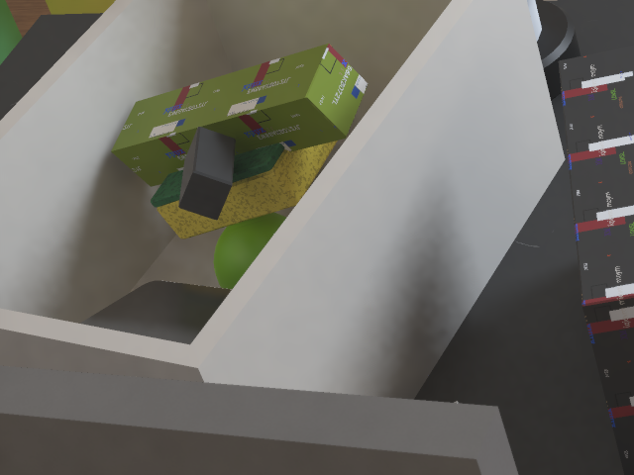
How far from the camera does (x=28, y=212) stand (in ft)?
3.646

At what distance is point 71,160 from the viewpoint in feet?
3.742

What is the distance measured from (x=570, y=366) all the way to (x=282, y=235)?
215 mm

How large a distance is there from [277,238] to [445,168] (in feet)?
0.538

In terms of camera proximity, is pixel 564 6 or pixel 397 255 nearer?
pixel 397 255

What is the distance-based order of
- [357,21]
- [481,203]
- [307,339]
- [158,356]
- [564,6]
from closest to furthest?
[158,356]
[307,339]
[481,203]
[357,21]
[564,6]

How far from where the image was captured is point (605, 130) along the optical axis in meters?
0.957

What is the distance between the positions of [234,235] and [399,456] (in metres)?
0.636

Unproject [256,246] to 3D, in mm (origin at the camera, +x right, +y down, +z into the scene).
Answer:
(-38, 6, 1110)

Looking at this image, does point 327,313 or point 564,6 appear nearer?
point 327,313

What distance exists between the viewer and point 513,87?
111.4 centimetres

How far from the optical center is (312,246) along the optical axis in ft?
3.075

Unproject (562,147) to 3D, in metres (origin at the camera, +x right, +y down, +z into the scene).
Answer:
(0.165, -0.060, 1.186)

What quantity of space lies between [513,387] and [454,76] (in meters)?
0.188

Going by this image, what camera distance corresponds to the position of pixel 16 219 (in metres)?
1.103

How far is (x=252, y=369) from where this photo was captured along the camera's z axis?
0.903 meters

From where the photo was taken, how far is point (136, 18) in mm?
1178
